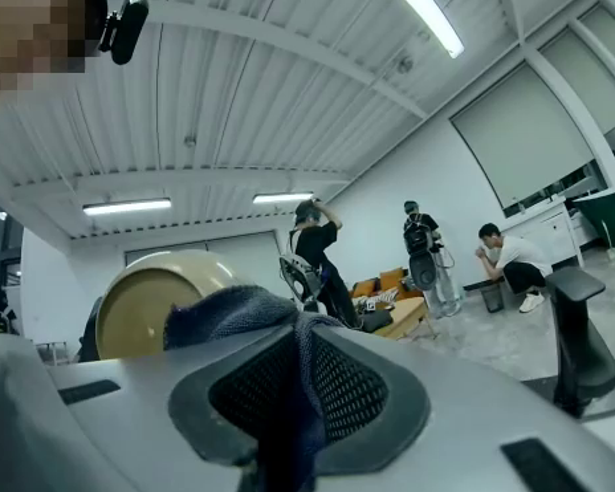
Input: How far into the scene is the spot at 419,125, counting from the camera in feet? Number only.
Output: 8.6
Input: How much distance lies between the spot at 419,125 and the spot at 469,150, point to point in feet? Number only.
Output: 2.9
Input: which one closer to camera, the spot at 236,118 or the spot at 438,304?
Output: spot at 236,118
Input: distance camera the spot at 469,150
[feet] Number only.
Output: 7.6
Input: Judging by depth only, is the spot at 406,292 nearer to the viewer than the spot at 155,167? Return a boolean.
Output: False
